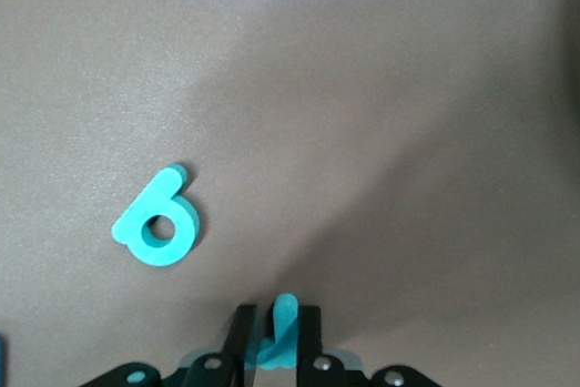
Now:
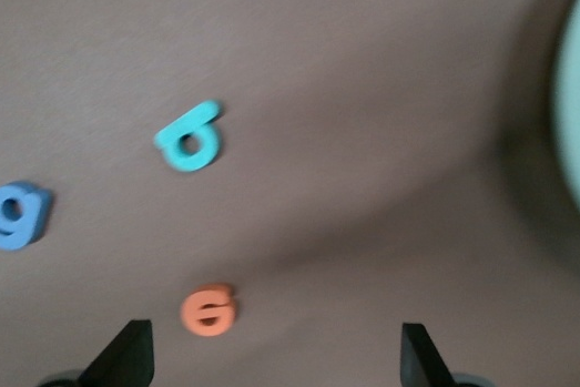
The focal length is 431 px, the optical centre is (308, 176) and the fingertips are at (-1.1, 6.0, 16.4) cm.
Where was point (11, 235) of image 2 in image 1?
out of view
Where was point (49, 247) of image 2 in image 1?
out of view
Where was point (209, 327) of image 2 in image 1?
out of view
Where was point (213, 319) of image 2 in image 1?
out of view
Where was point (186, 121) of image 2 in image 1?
[148, 199]
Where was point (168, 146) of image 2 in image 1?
[134, 238]
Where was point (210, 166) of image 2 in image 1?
[195, 250]
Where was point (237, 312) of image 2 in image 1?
out of view
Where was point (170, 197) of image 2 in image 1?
[155, 303]
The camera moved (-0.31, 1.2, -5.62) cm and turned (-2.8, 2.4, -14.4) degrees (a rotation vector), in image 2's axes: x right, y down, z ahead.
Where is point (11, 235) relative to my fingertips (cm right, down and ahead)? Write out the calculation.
Same point in image 1: out of view, so can't triangulate
Depth by eye ≈ 20.6 cm
Right of the camera ≈ -14.4 cm
Down from the camera ≈ 2.8 cm
From the fingertips = (right, down, depth) − fingertips = (-14.4, 2.8, 20.6) − (-1.1, 6.0, 16.4) = (-13.3, -3.2, 4.2) cm
Between the fingers? no
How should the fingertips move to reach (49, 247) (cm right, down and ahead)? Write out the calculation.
Same point in image 1: out of view, so can't triangulate
Depth by eye ≈ 21.6 cm
Right of the camera ≈ -13.2 cm
Down from the camera ≈ 3.6 cm
From the fingertips = (right, down, depth) − fingertips = (-13.2, 3.6, 21.6) − (-1.1, 6.0, 16.4) = (-12.1, -2.4, 5.2) cm
Between the fingers? no
